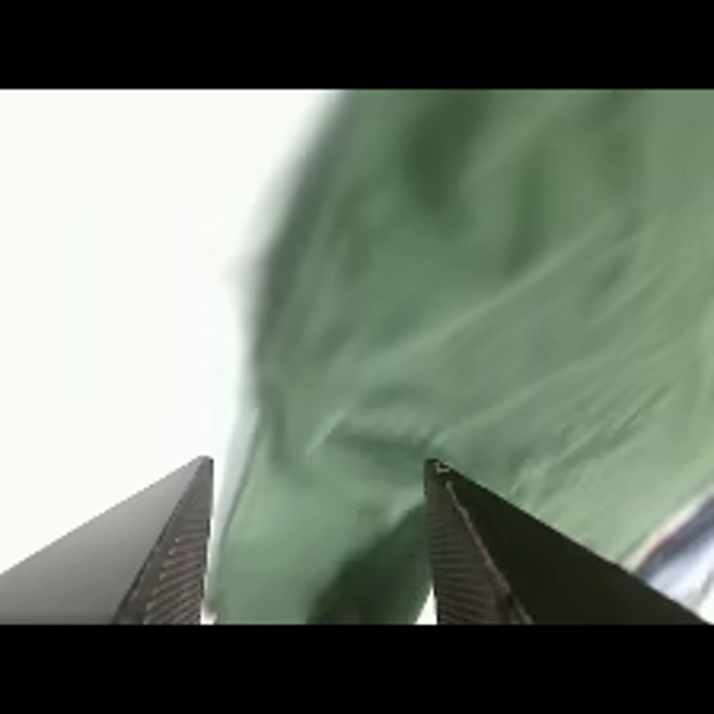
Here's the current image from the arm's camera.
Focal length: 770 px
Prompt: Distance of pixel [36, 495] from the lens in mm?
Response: 214 mm

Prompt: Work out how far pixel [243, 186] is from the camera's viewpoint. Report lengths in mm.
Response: 183 mm

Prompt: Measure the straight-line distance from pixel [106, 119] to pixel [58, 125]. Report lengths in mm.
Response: 10 mm

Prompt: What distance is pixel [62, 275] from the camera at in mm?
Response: 173 mm

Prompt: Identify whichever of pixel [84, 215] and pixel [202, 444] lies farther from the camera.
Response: Pixel [202, 444]

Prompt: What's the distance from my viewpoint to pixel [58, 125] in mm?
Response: 150 mm

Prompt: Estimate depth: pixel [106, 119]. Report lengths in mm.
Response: 155 mm

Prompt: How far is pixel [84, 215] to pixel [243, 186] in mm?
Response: 38 mm

